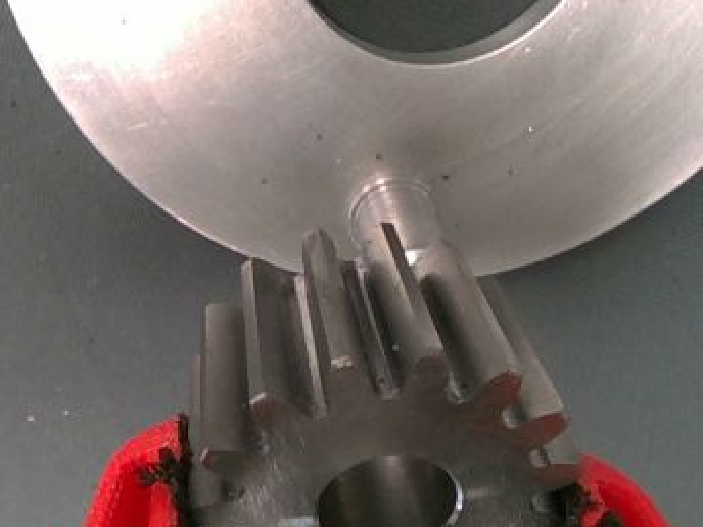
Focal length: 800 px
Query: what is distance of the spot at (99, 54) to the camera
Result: 12 cm
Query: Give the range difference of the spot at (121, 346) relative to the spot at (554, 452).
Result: 8 cm
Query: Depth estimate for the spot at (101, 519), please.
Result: 8 cm
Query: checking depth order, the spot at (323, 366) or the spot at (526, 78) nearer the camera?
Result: The spot at (323, 366)
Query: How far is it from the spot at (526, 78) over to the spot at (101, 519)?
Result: 10 cm
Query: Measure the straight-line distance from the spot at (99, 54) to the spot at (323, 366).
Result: 7 cm
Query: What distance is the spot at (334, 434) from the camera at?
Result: 8 cm
